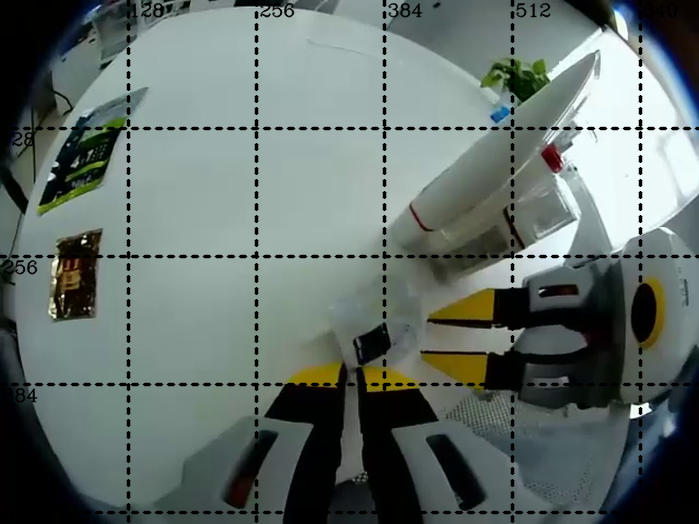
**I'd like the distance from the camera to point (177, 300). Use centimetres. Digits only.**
10.4

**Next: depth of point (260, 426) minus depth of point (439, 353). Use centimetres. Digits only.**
-8.1

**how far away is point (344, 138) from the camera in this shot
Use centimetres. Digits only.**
20.1

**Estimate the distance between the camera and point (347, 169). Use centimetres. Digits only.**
18.7

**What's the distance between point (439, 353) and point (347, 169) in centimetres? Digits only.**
15.9

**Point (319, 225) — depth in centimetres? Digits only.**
15.7

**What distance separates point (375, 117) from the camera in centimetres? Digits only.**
23.9

